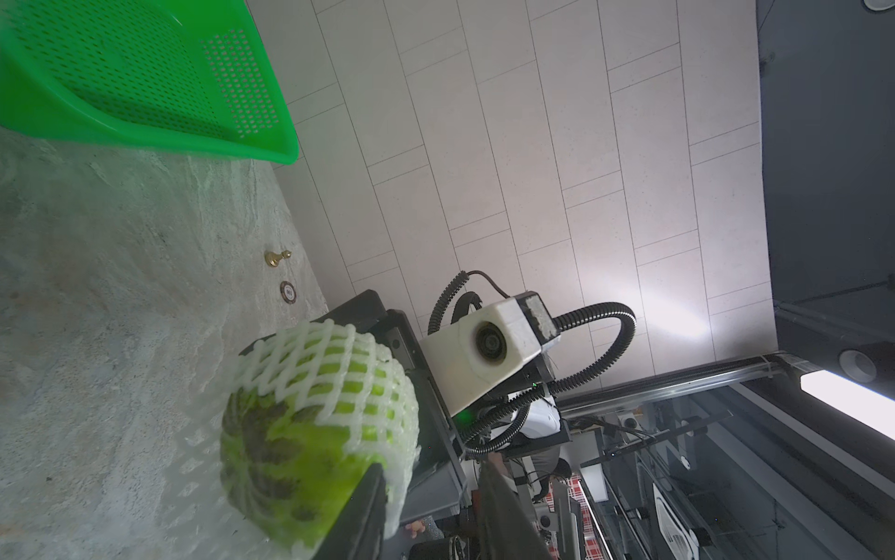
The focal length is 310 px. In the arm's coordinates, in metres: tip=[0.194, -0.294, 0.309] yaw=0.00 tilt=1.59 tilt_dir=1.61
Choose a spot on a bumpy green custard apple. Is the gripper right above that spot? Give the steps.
Bumpy green custard apple: pixel (280, 451)
Spot straight below the gripper: (335, 499)
Error right in the picture ≈ -0.017 m
Error up in the picture ≈ 0.007 m
Picture right, in the arm's axes = (cos(yaw), sin(yaw)) = (cos(0.00), sin(0.00)) = (1.000, 0.000)
Picture up, in the arm's axes = (-sin(yaw), cos(yaw)) = (0.000, 1.000)
Move = error right × picture right + error up × picture up = -0.017 × (1.000, 0.000) + 0.007 × (0.000, 1.000) = (-0.017, 0.007) m
Target = tip + move = (0.194, -0.294) + (-0.017, 0.007) = (0.177, -0.287) m
Length of the move = √((-0.017)² + 0.007²) = 0.018 m
Lined up (within 0.02 m)? 0.018 < 0.02, so yes
